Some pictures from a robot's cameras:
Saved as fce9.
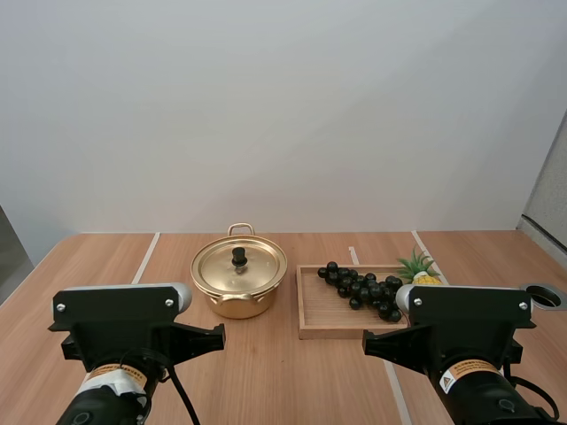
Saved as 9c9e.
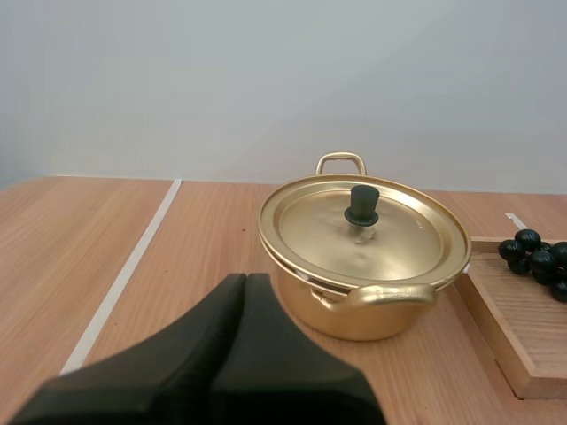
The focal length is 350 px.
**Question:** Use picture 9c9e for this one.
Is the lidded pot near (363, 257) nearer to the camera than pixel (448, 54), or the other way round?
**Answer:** lidded pot near (363, 257)

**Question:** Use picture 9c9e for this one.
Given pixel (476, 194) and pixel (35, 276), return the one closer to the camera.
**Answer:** pixel (35, 276)

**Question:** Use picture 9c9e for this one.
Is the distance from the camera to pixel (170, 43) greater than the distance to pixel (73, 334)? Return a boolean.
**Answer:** true

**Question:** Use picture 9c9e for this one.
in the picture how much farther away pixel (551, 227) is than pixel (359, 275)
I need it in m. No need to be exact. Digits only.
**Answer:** 0.19

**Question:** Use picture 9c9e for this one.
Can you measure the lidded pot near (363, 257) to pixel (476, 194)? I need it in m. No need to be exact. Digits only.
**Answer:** 0.33

